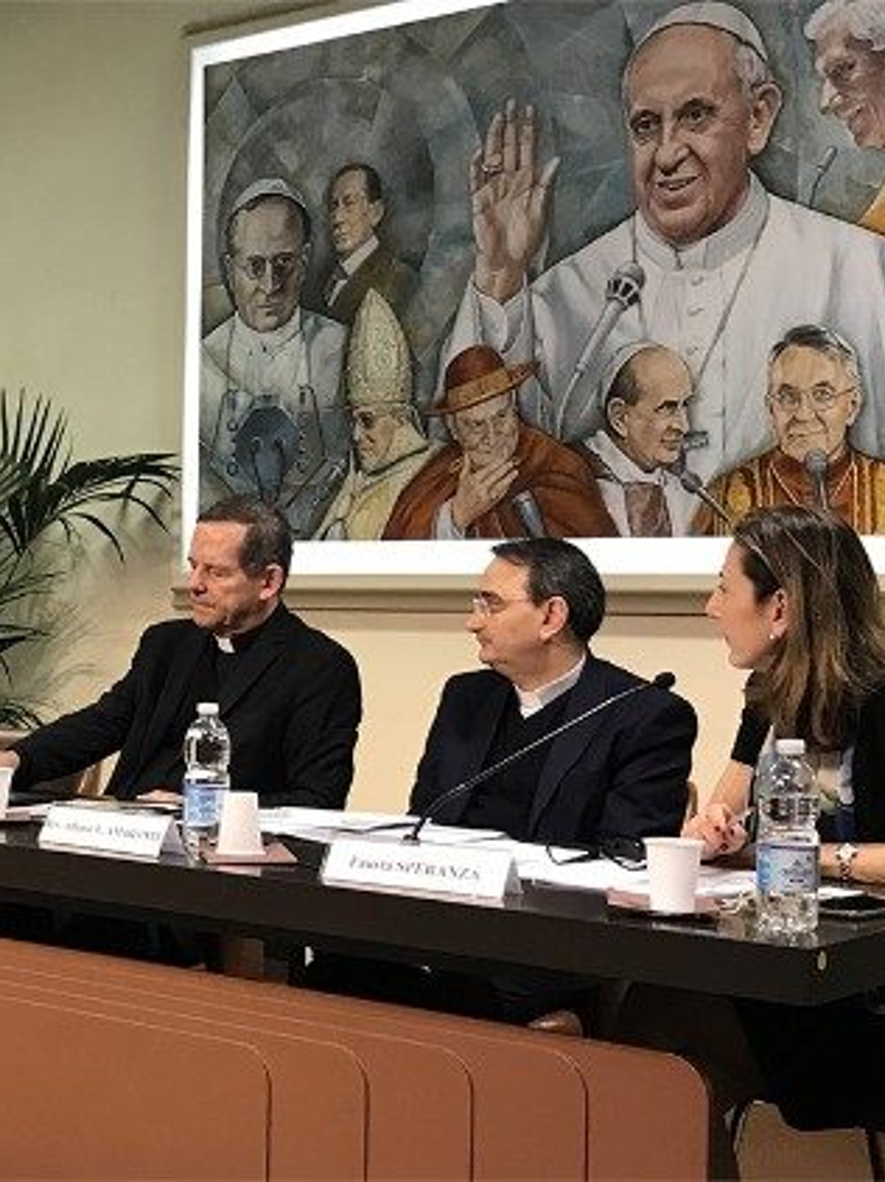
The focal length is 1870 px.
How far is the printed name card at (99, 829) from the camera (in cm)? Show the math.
Opposite edges: (41, 824), (176, 838)
Actual span ≈ 18.7 cm
Span in the image = √((176 - 41)² + (838 - 824)²) = 136 px
Depth = focal length · actual span / span in the image = 1870 · 18.7 / 136 = 257.1 cm
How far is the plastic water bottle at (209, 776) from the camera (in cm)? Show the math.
Opposite edges: (209, 702), (203, 847)
Actual span ≈ 20.4 cm
Span in the image = √((209 - 203)² + (847 - 702)²) = 145 px
Depth = focal length · actual span / span in the image = 1870 · 20.4 / 145 = 263.1 cm
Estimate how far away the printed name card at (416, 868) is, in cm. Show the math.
Opposite edges: (321, 862), (512, 877)
Actual span ≈ 23.2 cm
Span in the image = √((512 - 321)² + (877 - 862)²) = 192 px
Depth = focal length · actual span / span in the image = 1870 · 23.2 / 192 = 226.0 cm
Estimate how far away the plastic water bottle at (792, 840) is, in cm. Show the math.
Opposite edges: (788, 739), (787, 940)
Actual span ≈ 21.9 cm
Span in the image = √((788 - 787)² + (940 - 739)²) = 201 px
Depth = focal length · actual span / span in the image = 1870 · 21.9 / 201 = 203.7 cm
